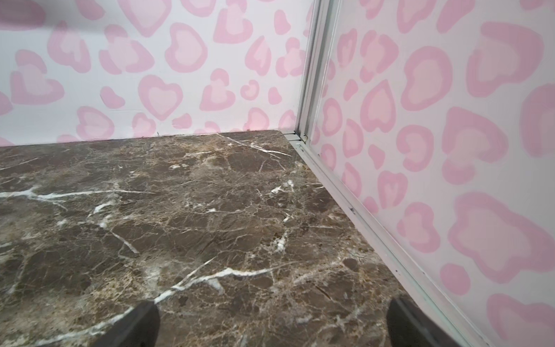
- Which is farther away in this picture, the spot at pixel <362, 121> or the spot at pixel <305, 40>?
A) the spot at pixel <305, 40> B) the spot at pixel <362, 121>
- A)
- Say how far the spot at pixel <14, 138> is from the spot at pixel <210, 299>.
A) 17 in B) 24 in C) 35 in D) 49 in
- A)
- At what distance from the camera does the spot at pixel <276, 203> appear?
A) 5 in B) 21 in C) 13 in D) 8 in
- C)
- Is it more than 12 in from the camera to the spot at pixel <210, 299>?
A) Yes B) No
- B)
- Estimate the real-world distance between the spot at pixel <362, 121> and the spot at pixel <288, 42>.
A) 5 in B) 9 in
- B)
